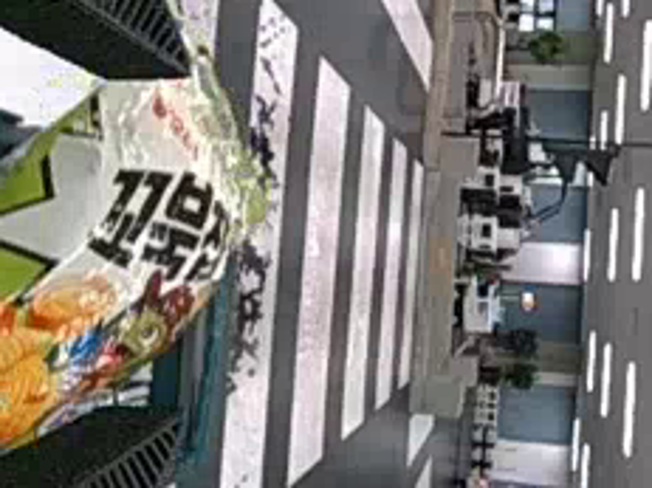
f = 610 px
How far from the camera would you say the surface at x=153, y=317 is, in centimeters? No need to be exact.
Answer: 34 cm.
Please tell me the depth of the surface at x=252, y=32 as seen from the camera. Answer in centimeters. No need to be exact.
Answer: 248 cm.
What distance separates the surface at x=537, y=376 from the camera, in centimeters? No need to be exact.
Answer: 1271 cm.
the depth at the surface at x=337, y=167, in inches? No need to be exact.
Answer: 142 in.
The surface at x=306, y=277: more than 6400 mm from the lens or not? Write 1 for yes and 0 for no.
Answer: 0
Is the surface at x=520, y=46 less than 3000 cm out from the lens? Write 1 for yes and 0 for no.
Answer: 1
